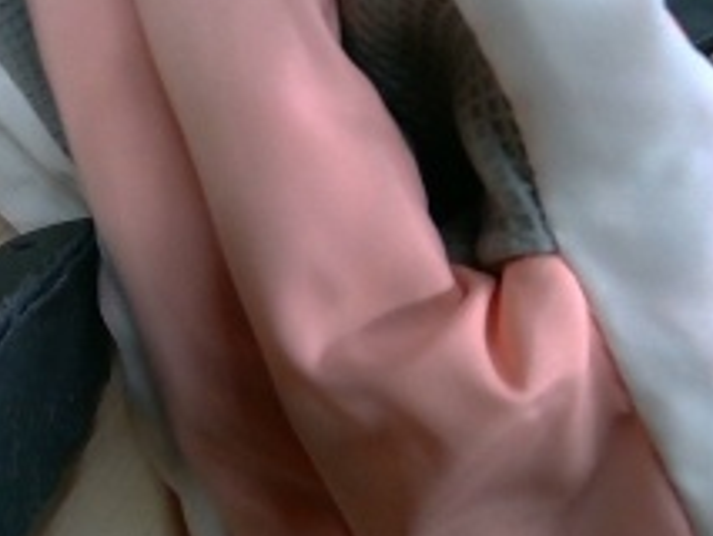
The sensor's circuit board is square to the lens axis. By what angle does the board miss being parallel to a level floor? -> about 39 deg
